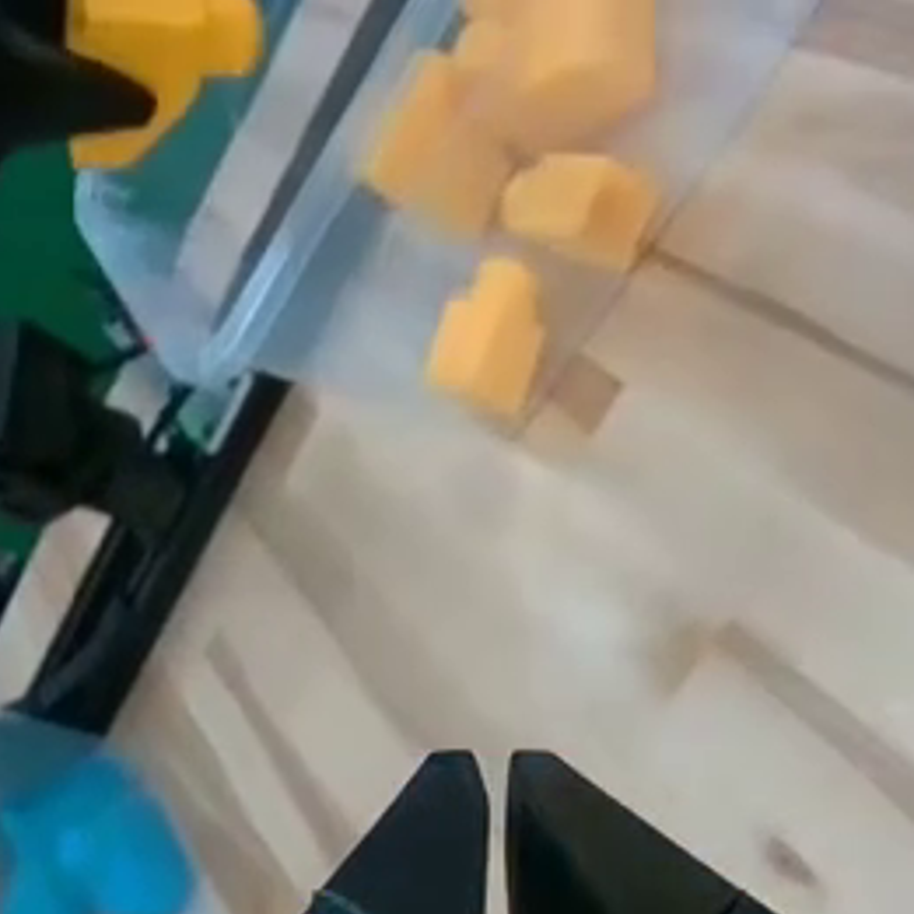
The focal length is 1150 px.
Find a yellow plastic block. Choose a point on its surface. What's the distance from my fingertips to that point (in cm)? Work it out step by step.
Where the fingertips would meet: at (515, 809), depth ≈ 10.9 cm
Yellow plastic block: at (576, 201), depth ≈ 42.6 cm
Forward = object depth − fingertip depth = 42.6 − 10.9 = 31.7 cm
Right of the fingertips ≈ 5.4 cm
Down from the fingertips ≈ -17.3 cm
Distance = √(forward² + right² + down²) = √(31.7² + 5.4² + (-17.3)²) = 36.5 cm
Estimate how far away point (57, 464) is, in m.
0.56
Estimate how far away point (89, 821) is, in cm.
57.6
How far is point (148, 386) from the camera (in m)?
0.65
